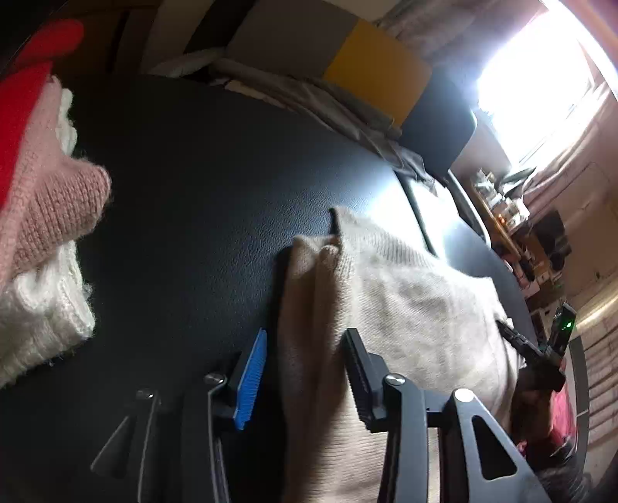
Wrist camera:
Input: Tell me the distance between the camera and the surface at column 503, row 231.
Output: Its depth is about 41.8 in.
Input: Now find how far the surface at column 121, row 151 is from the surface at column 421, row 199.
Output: Approximately 18.9 in.
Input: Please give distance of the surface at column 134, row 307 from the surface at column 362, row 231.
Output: Around 8.0 in.
